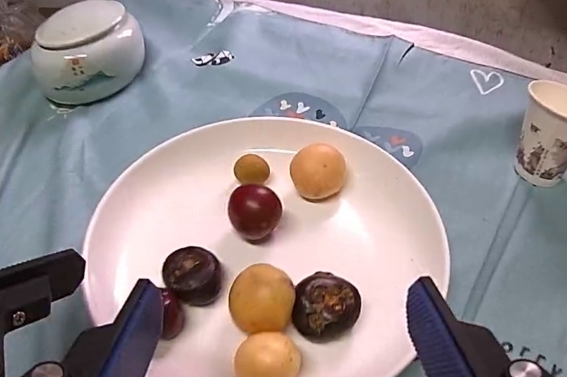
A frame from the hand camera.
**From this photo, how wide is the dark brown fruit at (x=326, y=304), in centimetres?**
~4.2 cm

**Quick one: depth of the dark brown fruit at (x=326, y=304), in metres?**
~0.261 m

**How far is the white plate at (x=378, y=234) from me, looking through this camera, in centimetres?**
~32.9 cm

